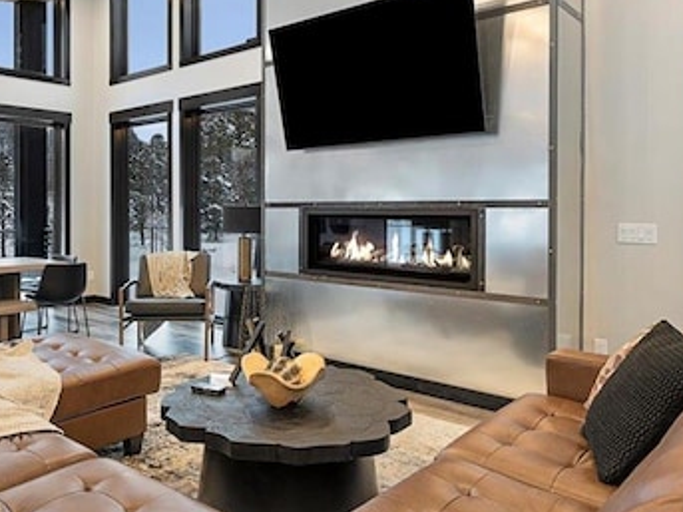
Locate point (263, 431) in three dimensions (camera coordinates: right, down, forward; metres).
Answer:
(-0.27, 0.59, 2.30)

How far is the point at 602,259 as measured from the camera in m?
4.22

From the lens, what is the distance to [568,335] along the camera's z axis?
13.6 feet

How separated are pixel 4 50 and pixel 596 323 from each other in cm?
684

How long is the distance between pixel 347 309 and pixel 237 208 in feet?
4.39

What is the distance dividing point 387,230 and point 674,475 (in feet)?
12.1

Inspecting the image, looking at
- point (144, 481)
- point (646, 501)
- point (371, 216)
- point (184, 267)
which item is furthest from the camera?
point (184, 267)

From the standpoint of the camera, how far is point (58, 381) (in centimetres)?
285

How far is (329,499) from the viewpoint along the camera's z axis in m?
2.36

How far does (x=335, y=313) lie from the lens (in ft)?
16.6

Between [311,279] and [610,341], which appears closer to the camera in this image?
[610,341]

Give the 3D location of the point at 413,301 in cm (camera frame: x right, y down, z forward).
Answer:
(47, 30, 460)

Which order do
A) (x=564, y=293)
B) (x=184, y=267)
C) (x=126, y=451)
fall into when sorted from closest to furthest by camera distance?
(x=126, y=451) < (x=564, y=293) < (x=184, y=267)

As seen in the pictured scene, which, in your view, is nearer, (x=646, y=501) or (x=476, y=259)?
(x=646, y=501)

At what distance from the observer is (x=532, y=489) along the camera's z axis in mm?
2023

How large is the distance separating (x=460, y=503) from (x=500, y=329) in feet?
7.89

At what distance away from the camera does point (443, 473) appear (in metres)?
2.07

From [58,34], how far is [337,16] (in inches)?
187

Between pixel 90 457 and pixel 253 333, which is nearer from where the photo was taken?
pixel 90 457

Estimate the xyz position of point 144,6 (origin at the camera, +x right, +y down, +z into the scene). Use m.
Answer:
(-2.33, -2.94, 7.56)

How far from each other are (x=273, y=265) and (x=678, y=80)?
3.07m

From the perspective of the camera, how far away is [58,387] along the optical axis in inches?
111

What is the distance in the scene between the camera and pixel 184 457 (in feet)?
10.7
